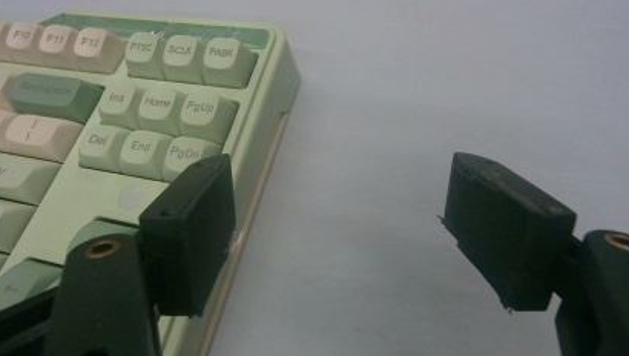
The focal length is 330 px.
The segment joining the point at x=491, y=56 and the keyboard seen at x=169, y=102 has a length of sixteen centimetres.
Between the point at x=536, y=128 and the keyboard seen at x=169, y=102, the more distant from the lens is the point at x=536, y=128.
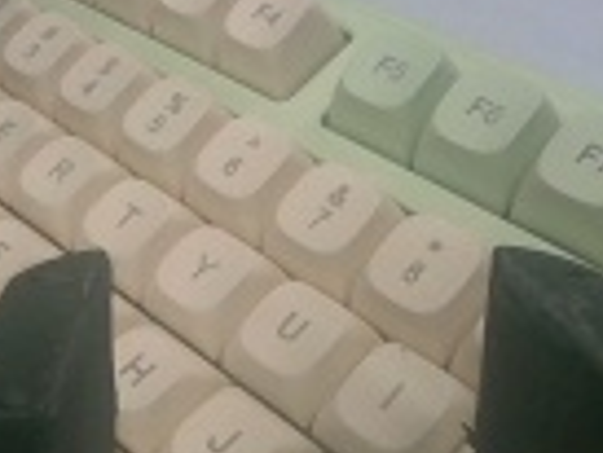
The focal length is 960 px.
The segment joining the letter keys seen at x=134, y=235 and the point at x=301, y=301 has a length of three centimetres.
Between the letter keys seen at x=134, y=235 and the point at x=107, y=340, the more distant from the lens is the letter keys seen at x=134, y=235.
